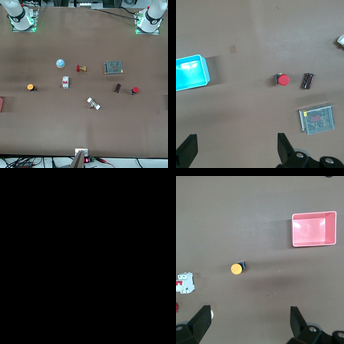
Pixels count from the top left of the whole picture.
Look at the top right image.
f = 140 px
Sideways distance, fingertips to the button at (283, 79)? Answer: Right by 13.7 centimetres
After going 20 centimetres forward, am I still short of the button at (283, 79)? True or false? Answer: True
